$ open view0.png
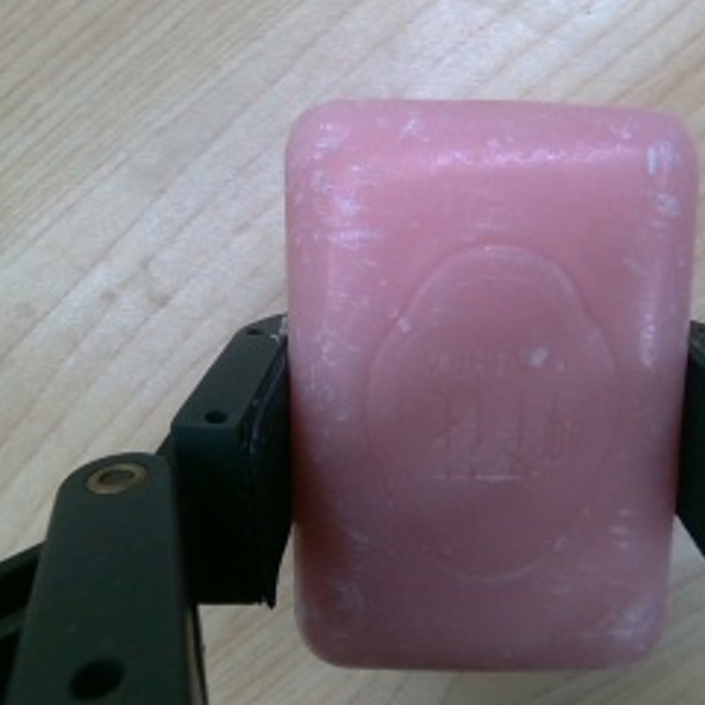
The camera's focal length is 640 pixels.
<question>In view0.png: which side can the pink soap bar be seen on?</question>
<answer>right</answer>
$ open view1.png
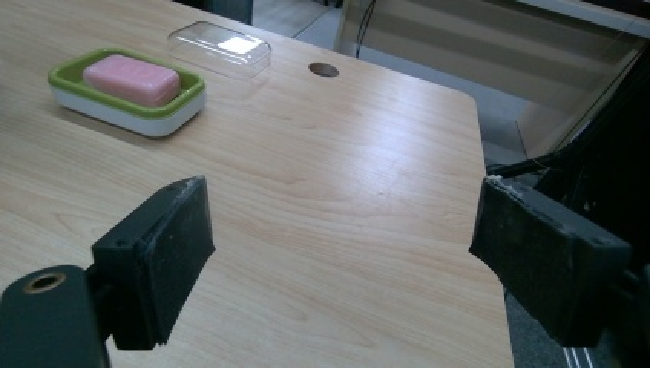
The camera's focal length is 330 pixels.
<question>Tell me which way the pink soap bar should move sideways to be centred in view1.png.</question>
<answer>right</answer>
